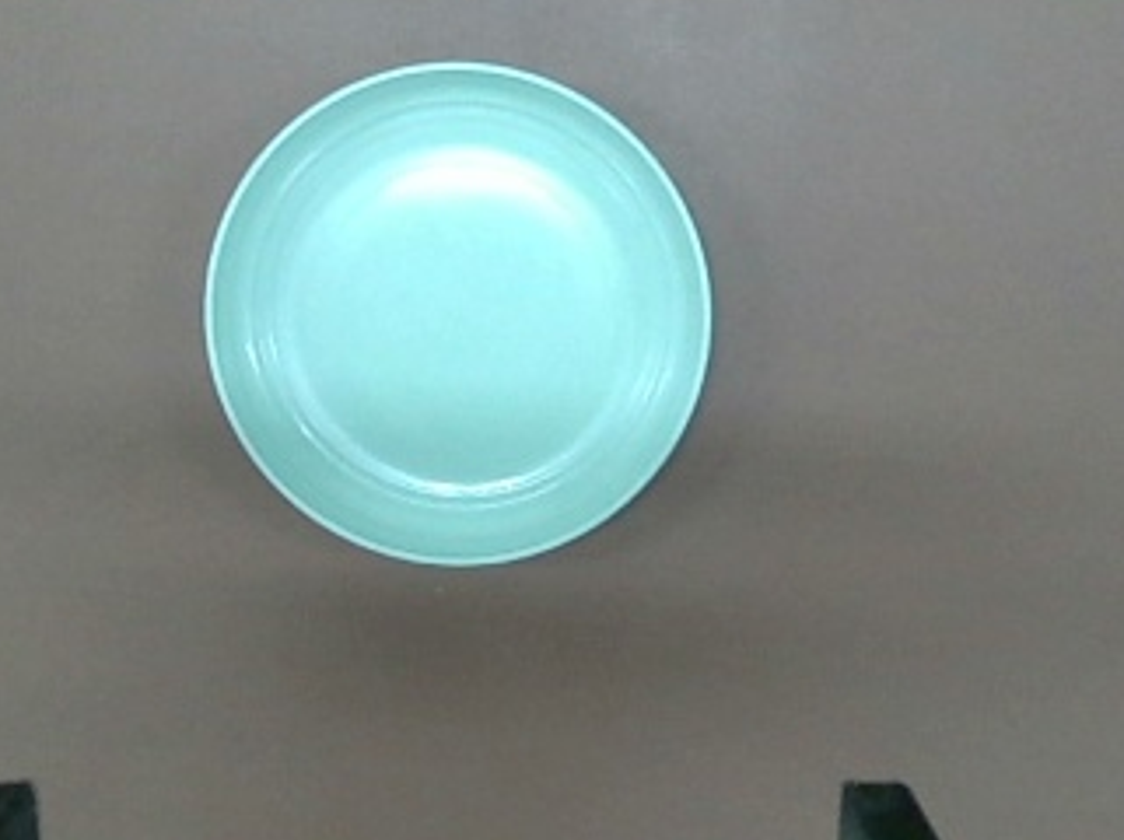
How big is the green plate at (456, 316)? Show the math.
Physical span: about 19.7 cm
Edge pixels: (204, 315), (712, 315)
Span in pixels = 712 - 204 = 508 px
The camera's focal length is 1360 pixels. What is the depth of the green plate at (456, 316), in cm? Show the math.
Depth = focal length * physical span / span in pixels = 1360 * 19.7 / 508 = 52.7 cm
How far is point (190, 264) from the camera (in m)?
0.554
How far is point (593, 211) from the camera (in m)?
0.540
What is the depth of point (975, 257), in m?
0.547
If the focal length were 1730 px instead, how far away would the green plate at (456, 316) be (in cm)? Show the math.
Depth = focal length * physical span / span in pixels = 1730 * 19.7 / 508 = 67.1 cm
